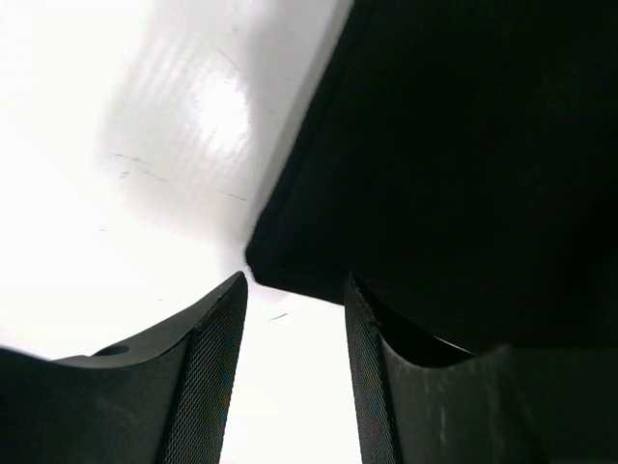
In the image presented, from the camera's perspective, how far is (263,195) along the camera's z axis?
0.147m

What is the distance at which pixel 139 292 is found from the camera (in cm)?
18.3

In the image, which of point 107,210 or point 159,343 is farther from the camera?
point 107,210

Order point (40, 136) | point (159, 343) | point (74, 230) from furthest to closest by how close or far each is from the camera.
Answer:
point (74, 230) → point (40, 136) → point (159, 343)

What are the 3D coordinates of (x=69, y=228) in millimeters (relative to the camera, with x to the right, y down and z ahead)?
(-103, -3, 162)

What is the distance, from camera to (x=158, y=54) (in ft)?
0.391

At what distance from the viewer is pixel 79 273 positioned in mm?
177

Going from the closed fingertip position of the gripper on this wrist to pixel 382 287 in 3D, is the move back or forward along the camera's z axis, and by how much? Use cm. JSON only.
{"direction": "forward", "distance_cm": 2.1}

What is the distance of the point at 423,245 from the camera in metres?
0.156

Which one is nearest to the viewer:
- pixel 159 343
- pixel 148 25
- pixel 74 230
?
pixel 159 343

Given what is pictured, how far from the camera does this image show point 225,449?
27.1cm

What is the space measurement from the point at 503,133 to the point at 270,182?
0.083 m

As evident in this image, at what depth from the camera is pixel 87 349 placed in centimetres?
21.3

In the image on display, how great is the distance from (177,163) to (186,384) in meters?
0.091

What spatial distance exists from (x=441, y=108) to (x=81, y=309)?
0.192 meters

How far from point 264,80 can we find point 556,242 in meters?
0.128

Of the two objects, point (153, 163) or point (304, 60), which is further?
point (153, 163)

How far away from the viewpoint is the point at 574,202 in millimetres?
139

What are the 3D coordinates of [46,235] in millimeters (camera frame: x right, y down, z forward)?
(-115, 0, 165)

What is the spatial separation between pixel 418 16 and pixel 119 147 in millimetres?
110

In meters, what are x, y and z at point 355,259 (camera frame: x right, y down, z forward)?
(0.020, 0.010, 0.162)

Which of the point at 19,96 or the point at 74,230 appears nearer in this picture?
the point at 19,96

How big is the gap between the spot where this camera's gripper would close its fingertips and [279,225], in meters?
0.022

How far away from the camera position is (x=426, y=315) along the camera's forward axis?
0.179 meters

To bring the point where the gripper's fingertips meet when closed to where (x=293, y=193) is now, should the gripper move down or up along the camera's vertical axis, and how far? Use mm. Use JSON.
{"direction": "up", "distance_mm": 33}

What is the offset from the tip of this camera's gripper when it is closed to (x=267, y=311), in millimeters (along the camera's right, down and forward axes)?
(-14, 21, 37)

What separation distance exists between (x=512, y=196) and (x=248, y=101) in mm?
101
